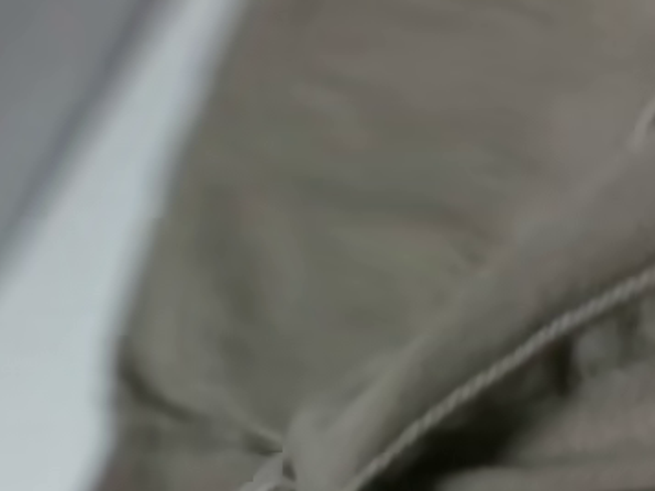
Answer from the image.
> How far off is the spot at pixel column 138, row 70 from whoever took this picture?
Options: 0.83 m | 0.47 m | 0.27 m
0.47 m
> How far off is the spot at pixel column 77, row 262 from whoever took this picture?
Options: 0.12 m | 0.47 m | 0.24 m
0.47 m
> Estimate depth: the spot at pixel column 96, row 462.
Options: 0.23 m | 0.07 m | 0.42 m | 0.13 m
0.42 m
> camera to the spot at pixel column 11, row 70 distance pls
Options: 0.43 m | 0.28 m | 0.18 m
0.43 m
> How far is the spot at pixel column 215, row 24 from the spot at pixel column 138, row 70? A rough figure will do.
0.04 m.
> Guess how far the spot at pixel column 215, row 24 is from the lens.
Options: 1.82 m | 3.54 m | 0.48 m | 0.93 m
0.48 m
